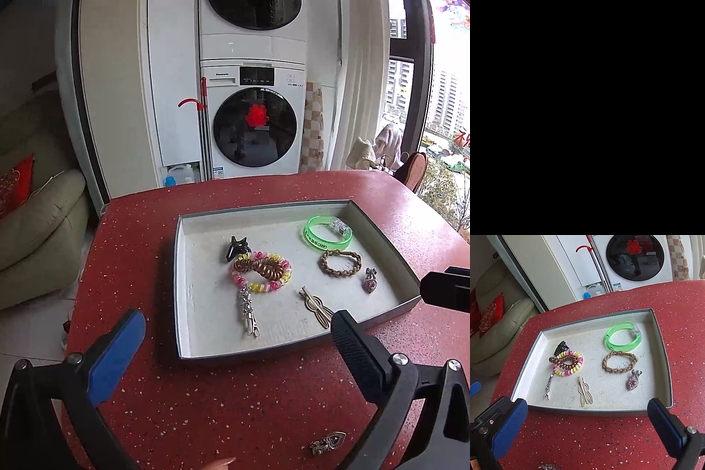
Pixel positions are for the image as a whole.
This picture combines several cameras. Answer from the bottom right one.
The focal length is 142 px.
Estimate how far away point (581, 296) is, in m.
1.17
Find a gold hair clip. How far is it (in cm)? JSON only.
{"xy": [584, 394], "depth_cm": 24.1}
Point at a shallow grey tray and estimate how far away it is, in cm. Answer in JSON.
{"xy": [662, 350], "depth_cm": 20.8}
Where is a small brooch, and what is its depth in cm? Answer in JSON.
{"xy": [549, 467], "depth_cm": 17.7}
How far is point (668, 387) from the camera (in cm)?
16.9
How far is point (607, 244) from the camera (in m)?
0.84
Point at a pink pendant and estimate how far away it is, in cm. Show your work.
Pixel: (634, 380)
Edges: (629, 390), (637, 370)
Size in pixels = sqrt((637 - 629)**2 + (390 - 370)**2) = 22 px
Real size ~ 3.4 cm
Distance from the camera = focal length * real size / size in pixels = 142 * 3.4 / 22 = 21.9 cm
